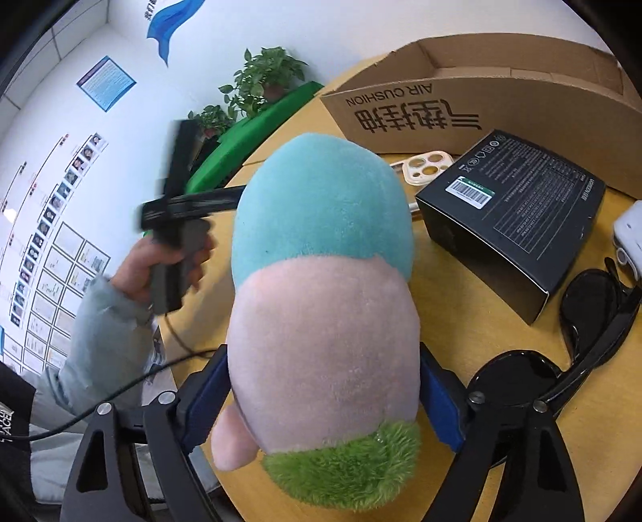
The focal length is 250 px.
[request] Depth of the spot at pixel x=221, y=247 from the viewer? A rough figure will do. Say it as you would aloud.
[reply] Thirty-seven centimetres
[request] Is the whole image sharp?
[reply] No, the hand-held device on the left is blurred by motion, while most of the rest is fairly clear.
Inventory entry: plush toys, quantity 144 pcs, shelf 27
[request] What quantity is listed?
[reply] 144 pcs
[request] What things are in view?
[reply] A plush toy, a black box, an open cardboard box, sunglasses, potted plants, a person's hand with a black device, gripper jaws, and framed items on the wall.
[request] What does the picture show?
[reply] A wide-angle view of a gripper around a soft plush toy on a wooden-coloured table, with boxes and sunglasses nearby and a person's hand holding a black device at the left.
